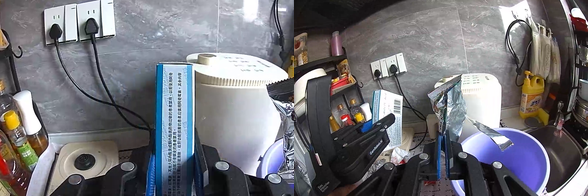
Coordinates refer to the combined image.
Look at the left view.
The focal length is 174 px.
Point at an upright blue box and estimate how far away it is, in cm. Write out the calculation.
Position in the image: (175, 141)
Opposite edges: (155, 146), (194, 147)
Apparent span = sqrt((194 - 155)^2 + (147 - 146)^2) = 39 px
Physical span ≈ 2.2 cm
Depth = focal length * physical span / apparent span = 174 * 2.2 / 39 = 9.8 cm
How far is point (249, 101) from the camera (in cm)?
23.7
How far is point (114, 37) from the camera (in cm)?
36.9
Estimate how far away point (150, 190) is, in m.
0.07
